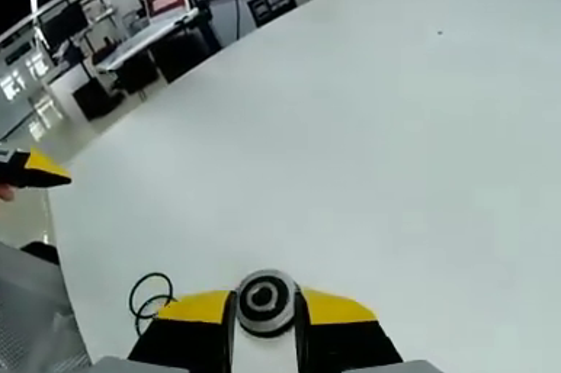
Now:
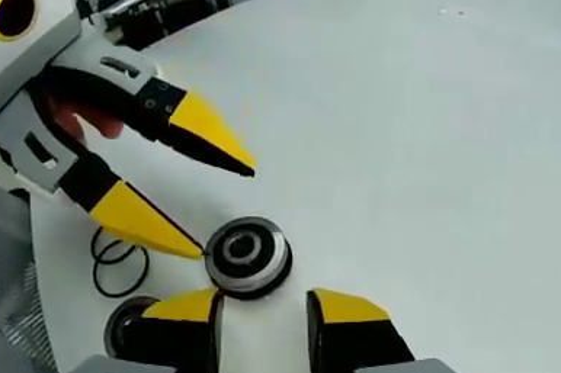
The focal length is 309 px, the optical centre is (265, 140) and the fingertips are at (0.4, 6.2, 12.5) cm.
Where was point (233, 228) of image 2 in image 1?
[253, 280]
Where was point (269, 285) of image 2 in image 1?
[287, 324]
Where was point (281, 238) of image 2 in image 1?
[292, 284]
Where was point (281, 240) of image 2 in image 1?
[292, 285]
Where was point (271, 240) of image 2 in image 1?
[284, 287]
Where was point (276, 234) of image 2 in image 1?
[288, 282]
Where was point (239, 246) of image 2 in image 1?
[259, 296]
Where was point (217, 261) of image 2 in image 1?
[242, 307]
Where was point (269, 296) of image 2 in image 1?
[287, 333]
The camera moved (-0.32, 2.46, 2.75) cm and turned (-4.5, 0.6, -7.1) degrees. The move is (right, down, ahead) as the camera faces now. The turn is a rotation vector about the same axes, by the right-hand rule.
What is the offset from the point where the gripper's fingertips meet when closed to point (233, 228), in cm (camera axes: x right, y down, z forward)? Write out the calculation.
In image 1: (253, 280)
Lens distortion: too large to triangulate
Estimated depth ≈ 15.4 cm
Right of the camera ≈ -1.7 cm
Down from the camera ≈ 4.5 cm
Offset = (right, down, depth) - fingertips = (-1.7, 4.5, 15.4) - (0.4, 6.2, 12.5) = (-2.1, -1.7, 2.9) cm
Would closing now pinch that exact spot? no
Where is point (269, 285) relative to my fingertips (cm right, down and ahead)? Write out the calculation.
In image 1: (287, 324)
Lens distortion: too large to triangulate
Estimated depth ≈ 13.1 cm
Right of the camera ≈ 0.2 cm
Down from the camera ≈ 6.7 cm
Offset = (right, down, depth) - fingertips = (0.2, 6.7, 13.1) - (0.4, 6.2, 12.5) = (-0.2, 0.5, 0.6) cm
Would closing now pinch that exact spot? maybe
